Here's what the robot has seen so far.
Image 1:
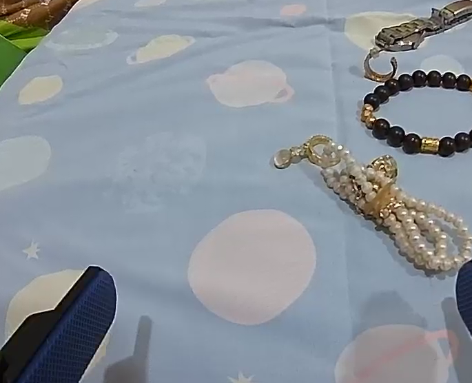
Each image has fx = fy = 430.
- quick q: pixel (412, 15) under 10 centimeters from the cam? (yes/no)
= No.
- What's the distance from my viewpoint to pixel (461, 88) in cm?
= 18.8
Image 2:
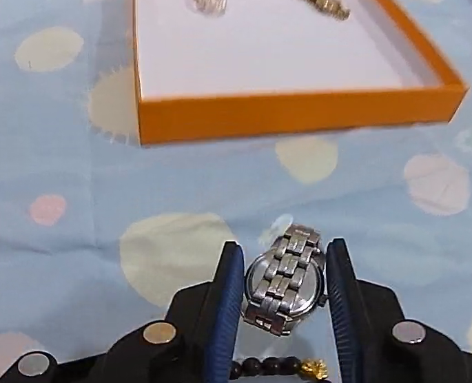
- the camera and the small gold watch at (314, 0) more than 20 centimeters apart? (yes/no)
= Yes.
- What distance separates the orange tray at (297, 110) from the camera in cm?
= 22.2
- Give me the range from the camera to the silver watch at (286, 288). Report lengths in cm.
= 12.2
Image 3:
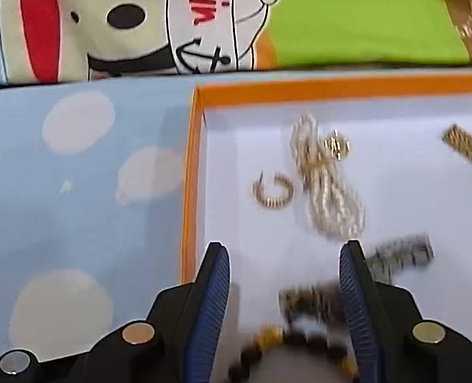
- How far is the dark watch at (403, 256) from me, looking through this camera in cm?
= 16.2
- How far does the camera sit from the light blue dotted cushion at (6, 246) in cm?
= 18.9
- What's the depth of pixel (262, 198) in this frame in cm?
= 19.5
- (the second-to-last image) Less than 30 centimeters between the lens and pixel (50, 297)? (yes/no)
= Yes.
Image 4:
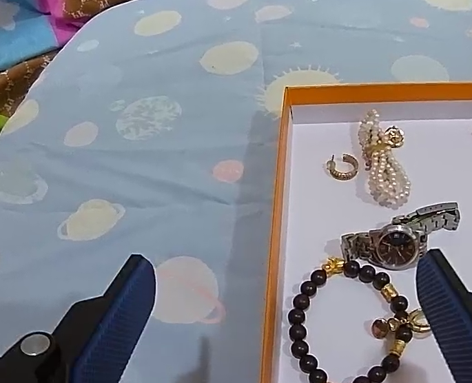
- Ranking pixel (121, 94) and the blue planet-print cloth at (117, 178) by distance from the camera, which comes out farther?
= pixel (121, 94)
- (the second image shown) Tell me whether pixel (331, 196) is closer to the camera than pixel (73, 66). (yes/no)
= Yes.
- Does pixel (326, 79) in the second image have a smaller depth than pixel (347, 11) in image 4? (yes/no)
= Yes.
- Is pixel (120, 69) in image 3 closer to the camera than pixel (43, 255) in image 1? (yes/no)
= No.
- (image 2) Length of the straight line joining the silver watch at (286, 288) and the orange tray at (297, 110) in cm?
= 12.4
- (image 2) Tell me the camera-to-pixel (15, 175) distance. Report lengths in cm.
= 20.2
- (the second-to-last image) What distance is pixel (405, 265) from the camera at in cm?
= 16.4
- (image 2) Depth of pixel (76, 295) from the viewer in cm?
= 17.2
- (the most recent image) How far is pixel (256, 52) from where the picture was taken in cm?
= 34.9
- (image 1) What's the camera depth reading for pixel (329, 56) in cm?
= 22.7
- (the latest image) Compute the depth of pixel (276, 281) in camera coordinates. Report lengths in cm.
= 20.2
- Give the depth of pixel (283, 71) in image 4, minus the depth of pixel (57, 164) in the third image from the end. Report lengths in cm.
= 11.5
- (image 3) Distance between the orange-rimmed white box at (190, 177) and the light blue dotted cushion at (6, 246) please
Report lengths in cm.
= 10.4
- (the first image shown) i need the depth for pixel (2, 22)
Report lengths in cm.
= 50.4
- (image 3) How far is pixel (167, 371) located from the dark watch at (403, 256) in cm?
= 11.8
